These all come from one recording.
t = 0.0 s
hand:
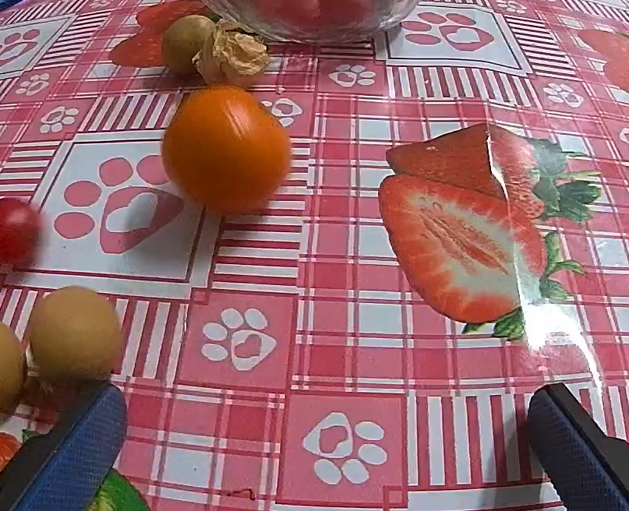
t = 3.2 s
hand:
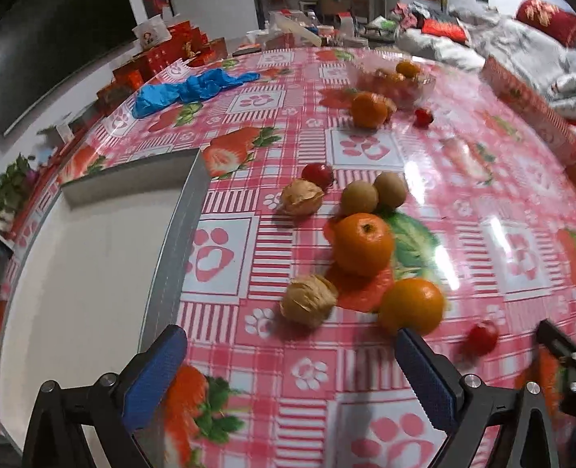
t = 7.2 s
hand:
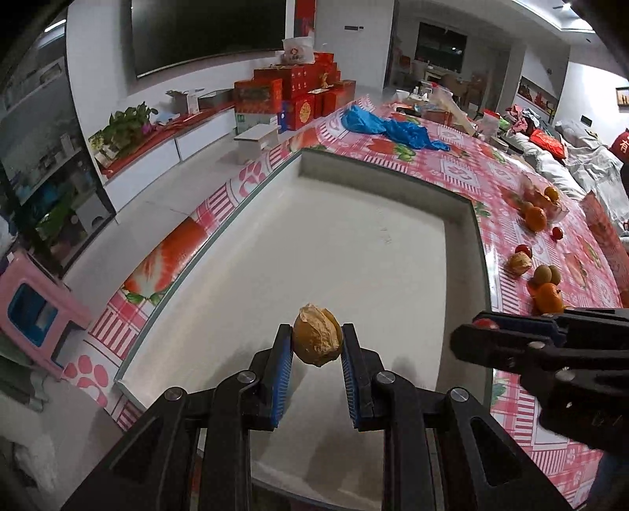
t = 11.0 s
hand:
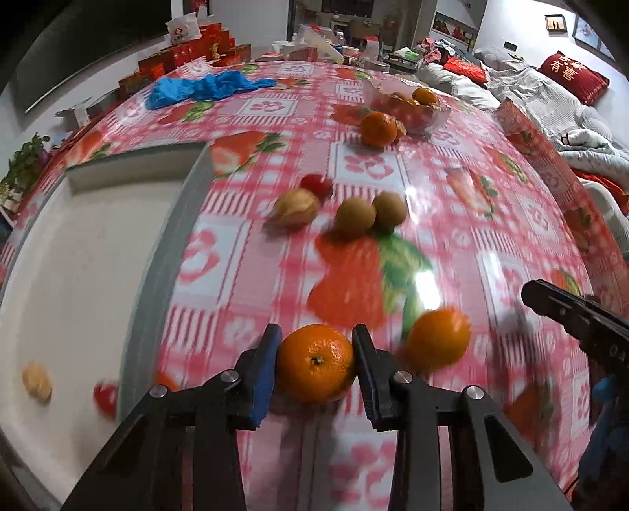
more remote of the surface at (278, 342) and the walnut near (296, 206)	walnut near (296, 206)
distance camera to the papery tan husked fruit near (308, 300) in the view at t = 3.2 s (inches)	4.7
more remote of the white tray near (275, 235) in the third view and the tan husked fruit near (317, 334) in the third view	white tray
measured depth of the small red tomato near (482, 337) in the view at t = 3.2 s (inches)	4.0
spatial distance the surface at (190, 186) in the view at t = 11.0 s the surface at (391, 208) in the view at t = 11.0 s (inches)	5.4
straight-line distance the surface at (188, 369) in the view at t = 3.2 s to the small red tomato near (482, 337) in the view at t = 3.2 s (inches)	6.8
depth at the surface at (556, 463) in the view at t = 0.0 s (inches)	3.6
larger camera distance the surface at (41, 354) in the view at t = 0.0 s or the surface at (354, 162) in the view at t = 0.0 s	surface at (354, 162) in the view at t = 0.0 s
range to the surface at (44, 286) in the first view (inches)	5.3
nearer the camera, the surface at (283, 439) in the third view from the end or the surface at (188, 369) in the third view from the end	surface at (283, 439) in the third view from the end
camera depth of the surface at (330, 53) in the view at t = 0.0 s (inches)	8.1
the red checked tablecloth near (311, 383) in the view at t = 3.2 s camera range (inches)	4.5
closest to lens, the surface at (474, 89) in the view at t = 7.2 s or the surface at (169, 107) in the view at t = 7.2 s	surface at (169, 107) in the view at t = 7.2 s
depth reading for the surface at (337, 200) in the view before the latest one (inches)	10.0
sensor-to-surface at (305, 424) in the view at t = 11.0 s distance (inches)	4.1
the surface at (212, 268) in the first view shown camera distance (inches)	5.4
